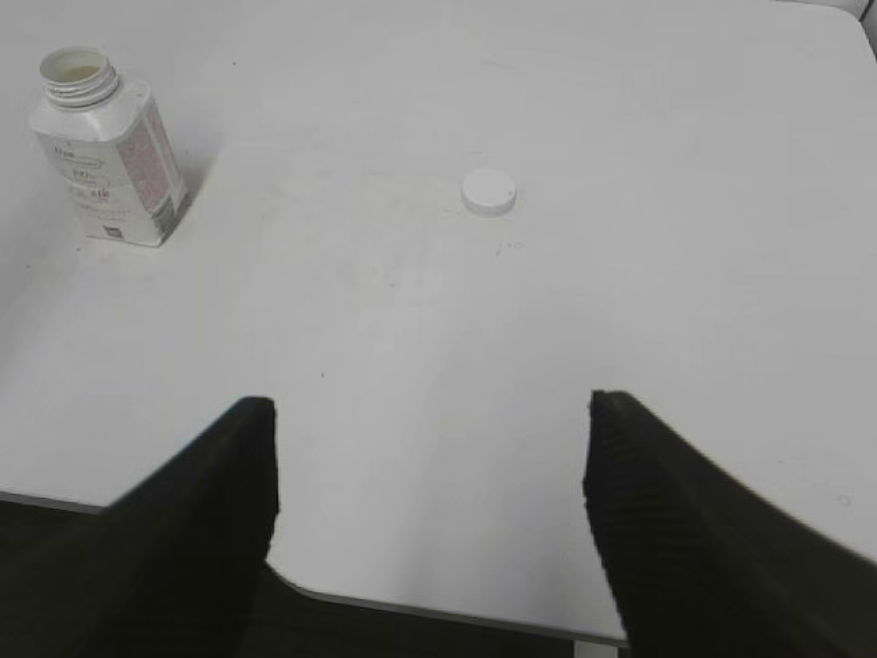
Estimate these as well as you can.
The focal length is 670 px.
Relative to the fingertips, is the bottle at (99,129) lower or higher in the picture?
In the picture, the bottle at (99,129) appears higher than the fingertips.
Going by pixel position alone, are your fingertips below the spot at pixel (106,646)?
No.
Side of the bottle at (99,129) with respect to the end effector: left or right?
From what I can see, left.
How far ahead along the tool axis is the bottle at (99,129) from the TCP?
29.1 centimetres in the pointing direction.
